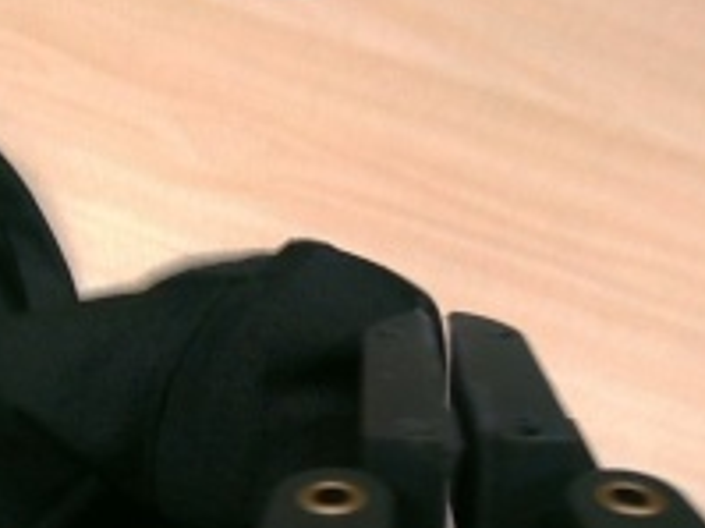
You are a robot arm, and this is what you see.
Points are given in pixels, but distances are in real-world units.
direct distance point (x=384, y=12)–point (x=104, y=380) - 17.3 centimeters
point (x=104, y=380) observed depth - 9.8 centimeters
line length point (x=118, y=58) to point (x=348, y=150) - 6.9 centimeters
point (x=380, y=214) to point (x=582, y=352) straight line - 5.9 centimeters
